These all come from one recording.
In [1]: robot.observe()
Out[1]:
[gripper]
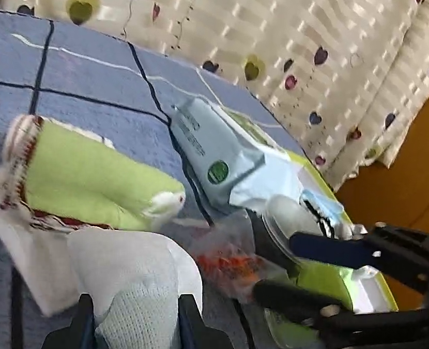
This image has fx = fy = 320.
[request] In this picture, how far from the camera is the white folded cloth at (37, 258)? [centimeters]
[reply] 14.8 cm
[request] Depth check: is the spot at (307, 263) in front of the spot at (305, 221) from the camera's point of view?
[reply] Yes
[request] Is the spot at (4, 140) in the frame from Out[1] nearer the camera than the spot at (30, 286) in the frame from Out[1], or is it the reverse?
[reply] The spot at (30, 286) in the frame from Out[1]
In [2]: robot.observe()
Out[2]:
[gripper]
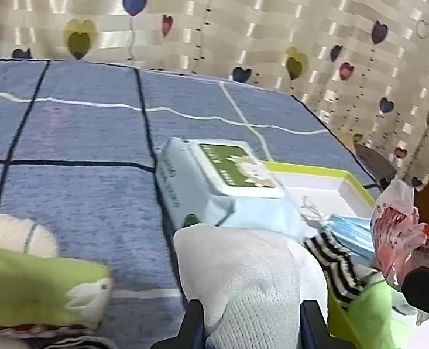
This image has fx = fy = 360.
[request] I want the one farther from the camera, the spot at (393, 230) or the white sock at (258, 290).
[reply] The spot at (393, 230)
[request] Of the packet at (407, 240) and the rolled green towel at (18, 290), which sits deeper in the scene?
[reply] The rolled green towel
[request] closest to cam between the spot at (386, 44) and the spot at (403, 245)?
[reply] The spot at (403, 245)
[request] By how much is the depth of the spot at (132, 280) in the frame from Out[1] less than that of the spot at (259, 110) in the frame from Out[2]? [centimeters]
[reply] 53.8 cm
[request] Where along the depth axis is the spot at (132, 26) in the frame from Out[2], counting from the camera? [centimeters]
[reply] 60.4 cm
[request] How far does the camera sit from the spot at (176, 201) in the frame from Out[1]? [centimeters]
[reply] 20.6 cm
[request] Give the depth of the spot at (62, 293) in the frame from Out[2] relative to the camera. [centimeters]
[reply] 19.2 cm
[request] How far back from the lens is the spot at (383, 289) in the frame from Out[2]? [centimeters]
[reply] 26.9 cm
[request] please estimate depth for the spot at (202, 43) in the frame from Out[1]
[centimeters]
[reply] 74.5 cm
